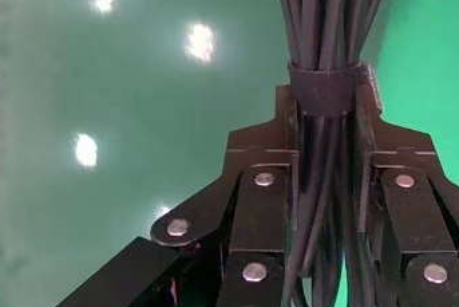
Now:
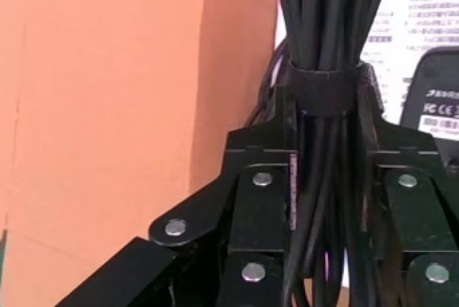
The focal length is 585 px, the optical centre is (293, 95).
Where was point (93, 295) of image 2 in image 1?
on the gripper
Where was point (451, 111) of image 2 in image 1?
out of view
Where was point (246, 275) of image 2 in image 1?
on the gripper
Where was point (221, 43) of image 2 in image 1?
out of view
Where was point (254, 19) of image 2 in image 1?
out of view
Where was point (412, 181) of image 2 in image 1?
on the gripper
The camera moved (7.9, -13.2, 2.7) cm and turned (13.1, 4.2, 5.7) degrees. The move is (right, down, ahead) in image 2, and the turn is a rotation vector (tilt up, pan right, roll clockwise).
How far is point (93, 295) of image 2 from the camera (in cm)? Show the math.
Match in image 1: it moves with the camera, so can't triangulate
Depth ≈ 9.1 cm
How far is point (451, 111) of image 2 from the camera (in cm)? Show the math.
Match in image 1: out of view, so can't triangulate
Depth ≈ 21.4 cm
